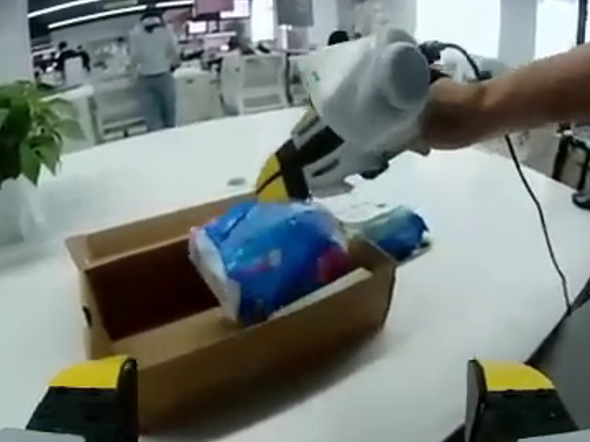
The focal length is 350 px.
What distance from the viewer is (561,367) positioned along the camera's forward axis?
28.2cm

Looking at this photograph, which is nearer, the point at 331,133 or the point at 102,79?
the point at 331,133

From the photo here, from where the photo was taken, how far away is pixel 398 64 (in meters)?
0.17

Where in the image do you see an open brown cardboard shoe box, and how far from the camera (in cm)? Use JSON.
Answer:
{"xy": [188, 327], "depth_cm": 37.2}

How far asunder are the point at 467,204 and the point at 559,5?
5344mm

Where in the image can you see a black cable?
[546,234]

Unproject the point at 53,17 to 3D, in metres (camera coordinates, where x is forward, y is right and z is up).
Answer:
(4.509, -4.521, 3.791)

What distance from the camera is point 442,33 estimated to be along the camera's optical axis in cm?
508.2

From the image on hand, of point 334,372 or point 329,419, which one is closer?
point 329,419

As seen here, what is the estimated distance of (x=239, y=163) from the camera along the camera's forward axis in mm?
814

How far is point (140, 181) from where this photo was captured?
2.434 feet

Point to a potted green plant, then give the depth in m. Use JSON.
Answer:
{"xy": [0, 138], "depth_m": 0.418}

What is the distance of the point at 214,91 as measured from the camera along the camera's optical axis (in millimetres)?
3195

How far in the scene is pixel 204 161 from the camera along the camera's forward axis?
0.83 metres

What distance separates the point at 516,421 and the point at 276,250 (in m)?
0.24

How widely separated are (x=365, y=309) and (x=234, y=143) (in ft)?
2.39

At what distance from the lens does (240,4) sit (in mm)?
3150

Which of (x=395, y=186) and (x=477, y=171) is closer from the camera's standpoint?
(x=395, y=186)

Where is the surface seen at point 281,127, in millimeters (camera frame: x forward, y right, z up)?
(1085, -42, 298)

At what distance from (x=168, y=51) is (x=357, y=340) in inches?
117.31
